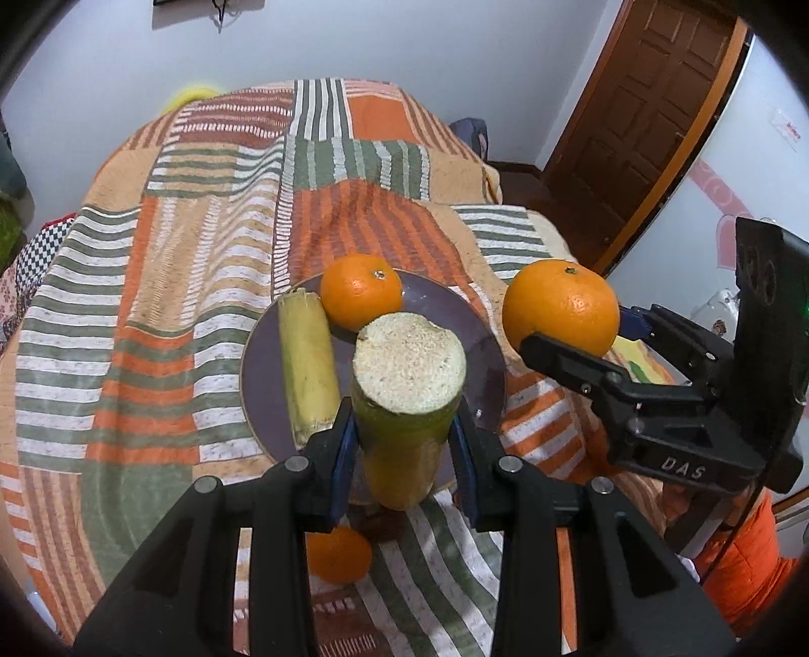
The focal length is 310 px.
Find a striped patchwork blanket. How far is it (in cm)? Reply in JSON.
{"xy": [201, 252], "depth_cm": 26.2}
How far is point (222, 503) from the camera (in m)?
0.059
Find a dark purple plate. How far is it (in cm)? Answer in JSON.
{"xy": [471, 328], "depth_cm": 25.2}
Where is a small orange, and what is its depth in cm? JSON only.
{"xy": [335, 554], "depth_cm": 12.9}
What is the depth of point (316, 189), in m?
0.336
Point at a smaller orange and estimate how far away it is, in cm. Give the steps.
Location: (360, 291)
Edges: (323, 308), (394, 271)
Size in the image = √((394 − 323)² + (308 − 271)²) = 80 px
Physical size ≈ 6.0 cm
Distance from the camera = focal length × physical size / size in the image = 310 × 6.0 / 80 = 23.2 cm
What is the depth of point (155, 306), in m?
0.206
